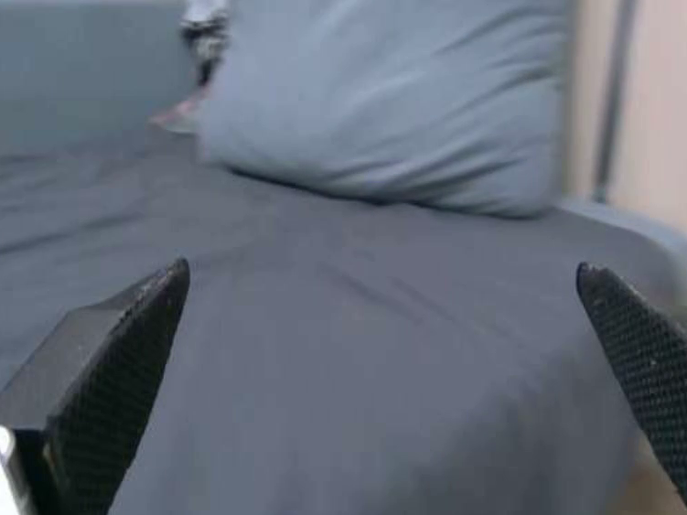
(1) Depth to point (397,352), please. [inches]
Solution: Somewhere near 13.0 in.
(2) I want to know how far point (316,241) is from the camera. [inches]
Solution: Around 19.6 in.
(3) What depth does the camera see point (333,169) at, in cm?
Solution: Point (333,169) sits about 65.1 cm away.
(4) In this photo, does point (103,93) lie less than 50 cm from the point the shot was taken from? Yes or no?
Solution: No.
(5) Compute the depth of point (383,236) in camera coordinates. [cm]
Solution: Approximately 50.4 cm.
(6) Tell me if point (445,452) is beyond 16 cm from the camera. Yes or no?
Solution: Yes.
